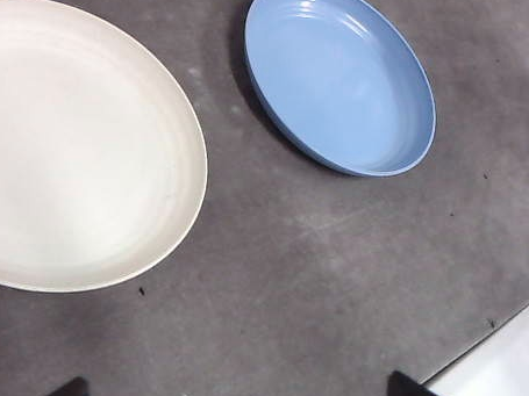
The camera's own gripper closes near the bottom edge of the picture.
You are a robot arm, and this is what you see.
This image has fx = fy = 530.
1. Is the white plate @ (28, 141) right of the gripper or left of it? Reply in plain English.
Aligning the TCP with the white plate @ (28, 141) requires a shift to the left.
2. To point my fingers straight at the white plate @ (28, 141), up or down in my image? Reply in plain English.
From the wrist cam's viewpoint, getting the tool on the white plate @ (28, 141) means going up.
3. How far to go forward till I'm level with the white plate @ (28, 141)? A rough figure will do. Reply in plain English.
Moving straight along its axis, the tool tip reaches the level of the white plate @ (28, 141) after 24 cm.
